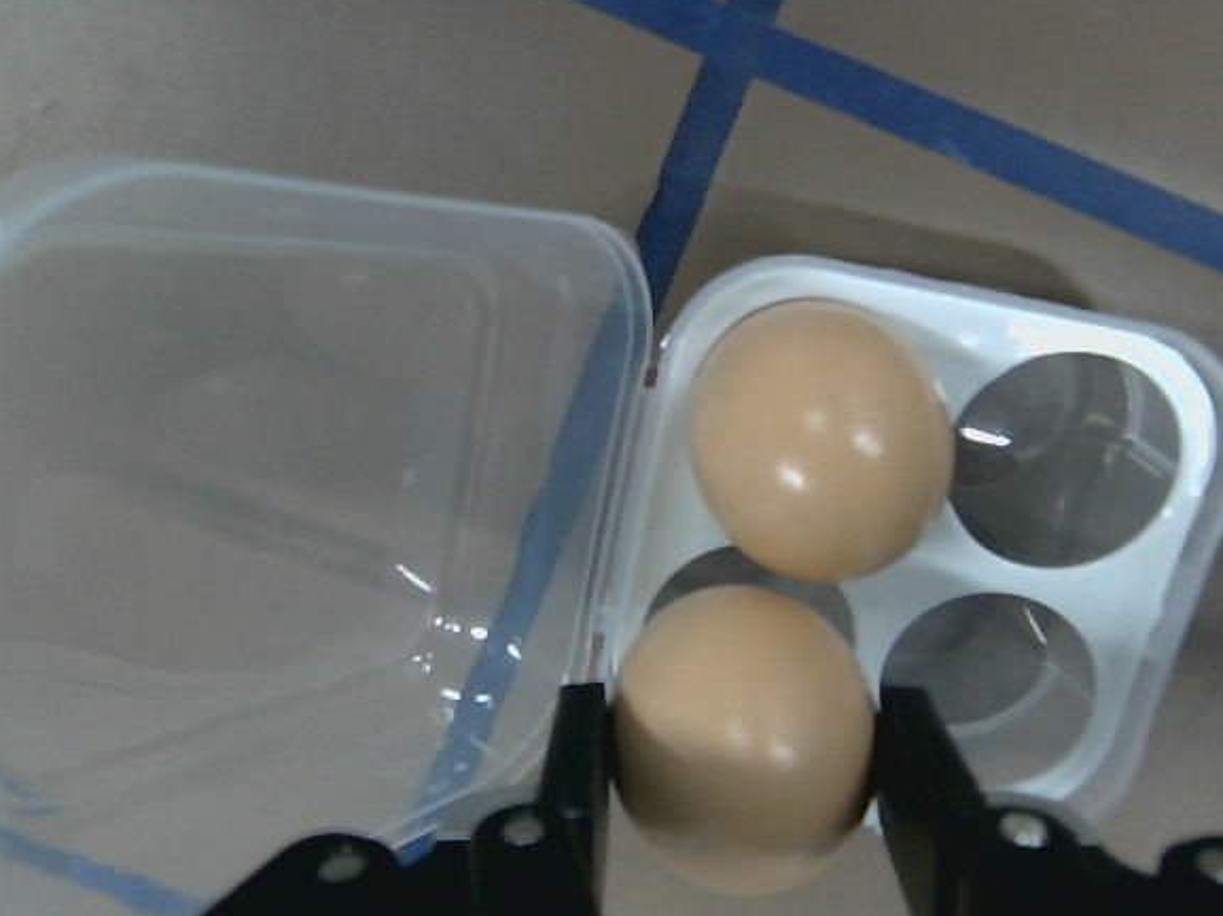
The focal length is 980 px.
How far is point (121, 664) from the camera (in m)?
0.200
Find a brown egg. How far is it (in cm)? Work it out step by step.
Position in the image: (745, 741)
Edge pixels: (743, 586), (743, 893)
Apparent size = 893 − 586 = 307 px
Physical size ≈ 4.4 cm
Depth = focal length × physical size ÷ apparent size = 980 × 4.4 ÷ 307 = 14.0 cm
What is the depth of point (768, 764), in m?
0.135
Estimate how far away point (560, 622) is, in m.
0.206
